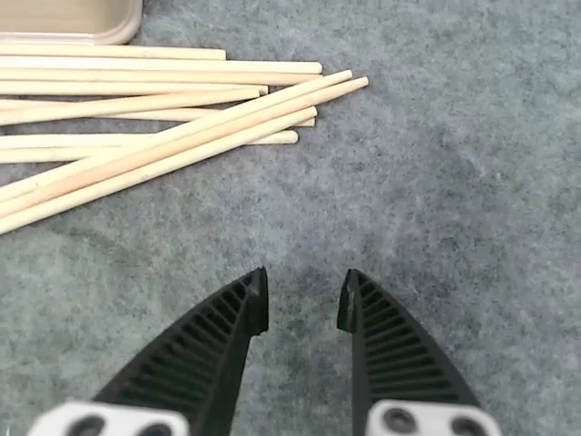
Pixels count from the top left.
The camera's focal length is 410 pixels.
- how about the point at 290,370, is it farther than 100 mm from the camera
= Yes.
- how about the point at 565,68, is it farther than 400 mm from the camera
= No.
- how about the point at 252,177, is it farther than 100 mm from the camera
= Yes.
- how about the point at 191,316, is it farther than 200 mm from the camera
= No.
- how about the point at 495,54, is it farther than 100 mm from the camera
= Yes.
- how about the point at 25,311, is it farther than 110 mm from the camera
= Yes.
